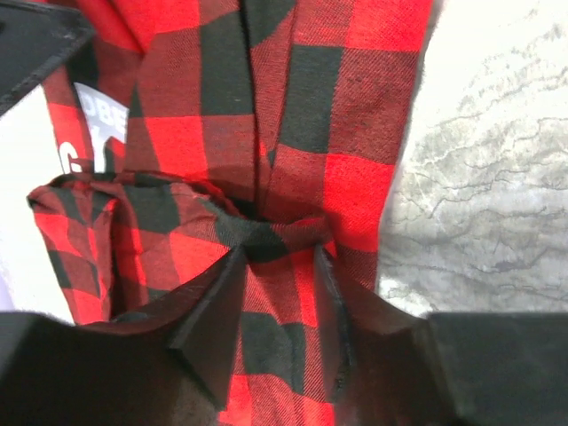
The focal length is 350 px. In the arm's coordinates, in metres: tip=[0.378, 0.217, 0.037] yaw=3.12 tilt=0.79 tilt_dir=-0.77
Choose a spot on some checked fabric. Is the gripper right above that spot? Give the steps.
Checked fabric: pixel (269, 106)
Going straight down, the gripper lands at: (278, 254)
Gap right in the image ≈ -0.012 m
Gap up in the image ≈ 0.060 m
Image right, in the arm's axes = (cos(yaw), sin(yaw)) = (cos(3.12), sin(3.12)) = (-1.000, 0.022)
Image up, in the arm's axes = (-sin(yaw), cos(yaw)) = (-0.022, -1.000)
Move = gap right * image right + gap up * image up = -0.012 * (-1.000, 0.022) + 0.060 * (-0.022, -1.000) = (0.011, -0.060) m
Target = tip + move = (0.378, 0.217) + (0.011, -0.060) = (0.389, 0.157) m
Length of the move = sqrt(0.011^2 + (-0.060)^2) = 0.061 m
Lined up (within 0.02 m)? 0.061 >= 0.02, so no
